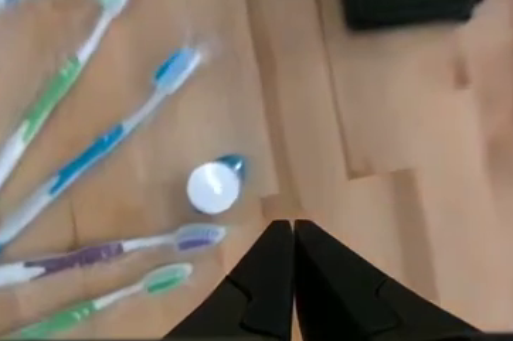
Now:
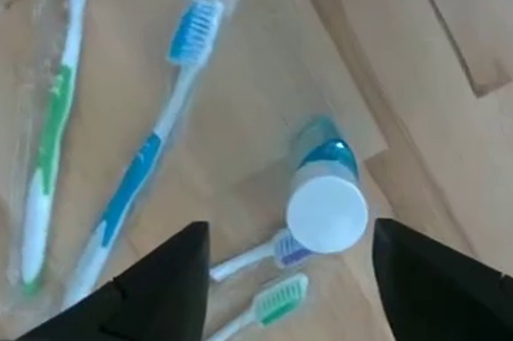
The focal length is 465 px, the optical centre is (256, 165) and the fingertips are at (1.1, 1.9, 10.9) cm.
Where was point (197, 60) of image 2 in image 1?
[170, 87]
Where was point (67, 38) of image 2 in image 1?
[87, 42]
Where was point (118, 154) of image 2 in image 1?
[89, 132]
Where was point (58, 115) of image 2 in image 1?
[59, 88]
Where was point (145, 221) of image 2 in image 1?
[88, 190]
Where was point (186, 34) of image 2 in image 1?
[169, 68]
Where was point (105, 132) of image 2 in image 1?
[87, 112]
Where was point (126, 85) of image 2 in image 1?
[115, 86]
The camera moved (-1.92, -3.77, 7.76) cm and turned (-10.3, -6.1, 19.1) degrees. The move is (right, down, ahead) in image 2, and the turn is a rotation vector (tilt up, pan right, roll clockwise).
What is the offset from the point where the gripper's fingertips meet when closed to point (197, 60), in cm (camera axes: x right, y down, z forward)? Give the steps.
In image 1: (170, 87)
Lens distortion: small
Corrected for the turn = (170, 87) rotated by (10.3, 6.1, -19.1) degrees = (182, 27)
Shift in y = 27 - 60 = -33 px
Pixels from centre = 27 - 165 = -138 px
Depth = (focal length × move down - pixels from centre × move ahead) / shift = (465 × (-3.77) - (-138) × 7.76) / (-33) = (-1753.05 - (-1070.88)) / (-33) = -682.17 / (-33) = 20.7 cm
Right of the camera = (x - centre x) × depth / focal length = (197 - 256) × 20.7 / 465 = -2.6 cm
Down from the camera = (y - centre y) × depth / focal length = (60 - 165) × 20.7 / 465 = -4.7 cm
From the fingertips = (right, down, depth) - fingertips = (-2.6, -4.7, 20.7) - (1.1, 1.9, 10.9) = (-3.7, -6.6, 9.8) cm
Between the fingers? no
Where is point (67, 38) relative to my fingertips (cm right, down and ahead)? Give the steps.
In image 1: (87, 42)
Lens distortion: small
Corrected for the turn = (87, 42) rotated by (10.3, 6.1, -19.1) degrees = (88, 12)
Shift in y = 12 - 38 = -26 px
Pixels from centre = 12 - 165 = -153 px
Depth = (focal length × move down - pixels from centre × move ahead) / shift = (465 × (-3.77) - (-153) × 7.76) / (-26) = (-1753.05 - (-1187.28)) / (-26) = -565.77 / (-26) = 21.8 cm
Right of the camera = (x - centre x) × depth / focal length = (67 - 256) × 21.8 / 465 = -8.9 cm
Down from the camera = (y - centre y) × depth / focal length = (38 - 165) × 21.8 / 465 = -6.0 cm
From the fingertips = (right, down, depth) - fingertips = (-8.9, -6.0, 21.8) - (1.1, 1.9, 10.9) = (-10.0, -7.9, 10.9) cm
Between the fingers? no
